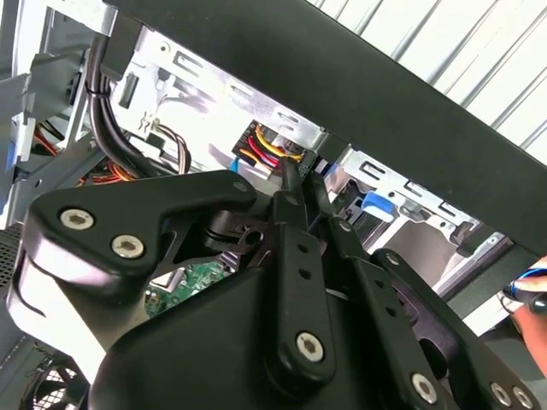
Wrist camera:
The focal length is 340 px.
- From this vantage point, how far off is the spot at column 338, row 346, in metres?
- About 0.078 m.
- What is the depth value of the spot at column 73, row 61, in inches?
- About 10.6 in.
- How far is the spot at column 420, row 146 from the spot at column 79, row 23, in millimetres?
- About 166 mm.
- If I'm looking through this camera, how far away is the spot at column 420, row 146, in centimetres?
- About 14.4 cm.
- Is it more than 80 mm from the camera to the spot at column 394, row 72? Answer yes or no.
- Yes.
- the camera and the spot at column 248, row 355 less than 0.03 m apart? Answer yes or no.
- No.
